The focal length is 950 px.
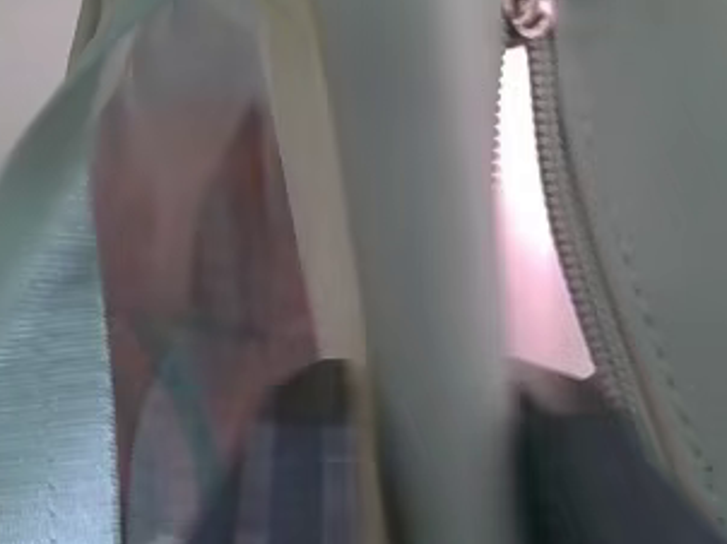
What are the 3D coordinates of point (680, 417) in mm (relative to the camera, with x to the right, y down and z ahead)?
(31, 14, 93)

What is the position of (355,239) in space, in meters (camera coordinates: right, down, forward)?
(-0.001, -0.003, 0.087)

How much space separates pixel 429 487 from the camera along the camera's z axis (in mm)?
74

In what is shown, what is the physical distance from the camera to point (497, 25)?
104 mm

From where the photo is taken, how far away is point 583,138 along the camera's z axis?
0.104 meters

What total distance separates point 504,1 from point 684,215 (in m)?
0.030

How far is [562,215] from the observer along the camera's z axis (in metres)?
0.101

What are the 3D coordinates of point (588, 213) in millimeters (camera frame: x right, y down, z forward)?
(23, -6, 101)

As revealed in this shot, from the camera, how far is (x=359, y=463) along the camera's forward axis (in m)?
0.071

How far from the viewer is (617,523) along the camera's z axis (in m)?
0.063

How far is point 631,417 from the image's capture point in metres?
0.085

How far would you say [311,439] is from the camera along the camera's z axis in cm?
7.2

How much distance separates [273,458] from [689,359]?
46 millimetres

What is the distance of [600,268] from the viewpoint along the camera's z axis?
0.324 feet
